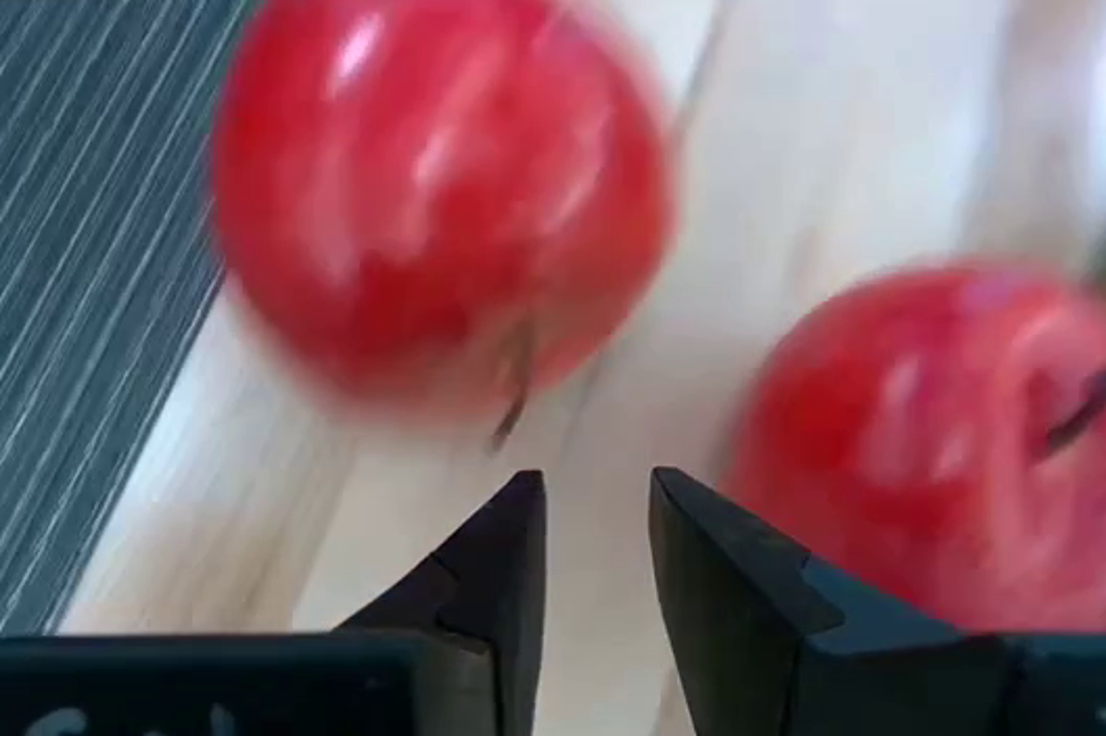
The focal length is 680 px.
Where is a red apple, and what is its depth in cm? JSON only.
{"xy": [440, 170], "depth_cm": 9.8}
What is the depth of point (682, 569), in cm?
8.8
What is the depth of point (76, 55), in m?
0.149
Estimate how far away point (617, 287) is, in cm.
11.7
